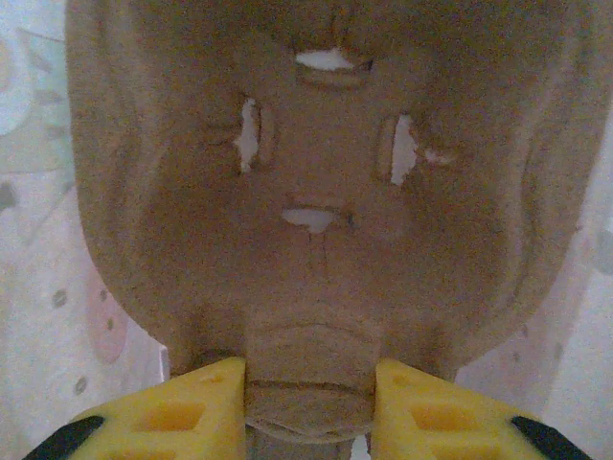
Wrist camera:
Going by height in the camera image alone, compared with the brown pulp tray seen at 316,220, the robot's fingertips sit lower.
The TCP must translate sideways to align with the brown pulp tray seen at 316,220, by 0.1 inches to the right.
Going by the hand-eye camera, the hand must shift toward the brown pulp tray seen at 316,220 up.
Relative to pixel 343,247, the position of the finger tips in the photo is lower.
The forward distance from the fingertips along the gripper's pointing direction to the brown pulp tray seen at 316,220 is 1.6 inches.
